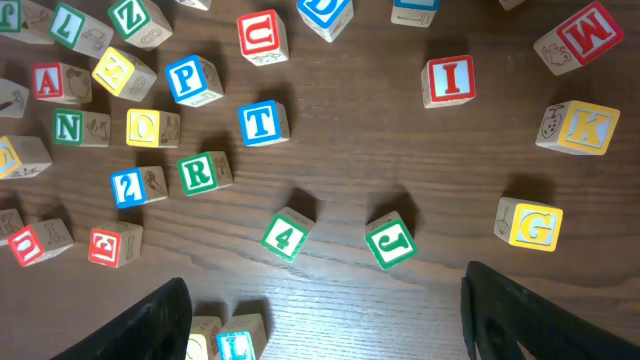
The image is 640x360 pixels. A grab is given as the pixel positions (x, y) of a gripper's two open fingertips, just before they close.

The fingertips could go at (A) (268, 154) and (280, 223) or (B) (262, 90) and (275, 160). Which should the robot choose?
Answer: B

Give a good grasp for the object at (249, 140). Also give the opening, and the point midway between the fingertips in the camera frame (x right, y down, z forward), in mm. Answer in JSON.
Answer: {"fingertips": [[239, 132], [299, 118]], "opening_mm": 53, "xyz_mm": [-39, -44, 269]}

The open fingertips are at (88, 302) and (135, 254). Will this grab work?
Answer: No

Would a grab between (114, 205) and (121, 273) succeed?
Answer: Yes

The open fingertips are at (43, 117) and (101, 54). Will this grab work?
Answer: No

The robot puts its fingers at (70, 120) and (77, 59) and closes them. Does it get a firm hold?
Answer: No

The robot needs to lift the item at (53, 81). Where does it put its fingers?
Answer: [[58, 110], [88, 65]]

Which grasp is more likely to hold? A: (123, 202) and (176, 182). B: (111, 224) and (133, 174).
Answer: A

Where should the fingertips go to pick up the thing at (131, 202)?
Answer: [[142, 155], [151, 215]]

